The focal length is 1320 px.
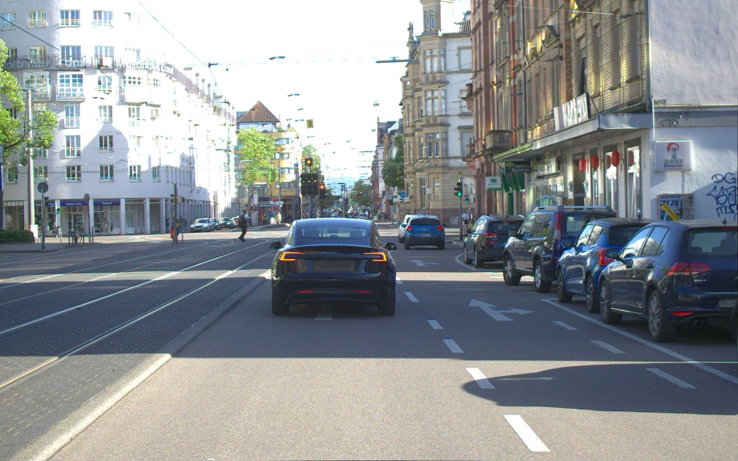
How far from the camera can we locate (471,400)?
11.3m

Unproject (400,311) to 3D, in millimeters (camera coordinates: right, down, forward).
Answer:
(496, 1228, 19064)

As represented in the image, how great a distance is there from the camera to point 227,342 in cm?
1590

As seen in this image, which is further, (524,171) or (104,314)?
(524,171)

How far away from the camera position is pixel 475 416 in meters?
10.4

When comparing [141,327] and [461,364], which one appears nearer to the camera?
[461,364]

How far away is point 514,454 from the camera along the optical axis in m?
8.90

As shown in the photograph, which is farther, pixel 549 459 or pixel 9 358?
pixel 9 358

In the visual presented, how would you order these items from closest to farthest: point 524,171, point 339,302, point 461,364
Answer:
point 461,364
point 339,302
point 524,171

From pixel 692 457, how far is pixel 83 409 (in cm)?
466

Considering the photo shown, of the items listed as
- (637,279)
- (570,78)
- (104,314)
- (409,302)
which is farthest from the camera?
(570,78)

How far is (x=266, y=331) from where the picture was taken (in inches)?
671

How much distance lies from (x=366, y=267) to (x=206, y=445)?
30.8 feet

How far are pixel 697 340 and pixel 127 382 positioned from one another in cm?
677

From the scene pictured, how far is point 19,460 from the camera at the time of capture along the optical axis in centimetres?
832

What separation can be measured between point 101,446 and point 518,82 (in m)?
57.5

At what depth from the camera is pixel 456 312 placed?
20302mm

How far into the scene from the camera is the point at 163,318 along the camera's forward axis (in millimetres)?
18539

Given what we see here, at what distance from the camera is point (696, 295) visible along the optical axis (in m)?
15.2

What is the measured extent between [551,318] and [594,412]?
8.98 meters

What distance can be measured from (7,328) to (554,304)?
929cm

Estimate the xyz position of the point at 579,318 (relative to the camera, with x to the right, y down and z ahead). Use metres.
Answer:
(3.16, 1.36, 19.60)

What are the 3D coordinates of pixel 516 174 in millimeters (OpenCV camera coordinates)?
(7426, -2504, 65133)
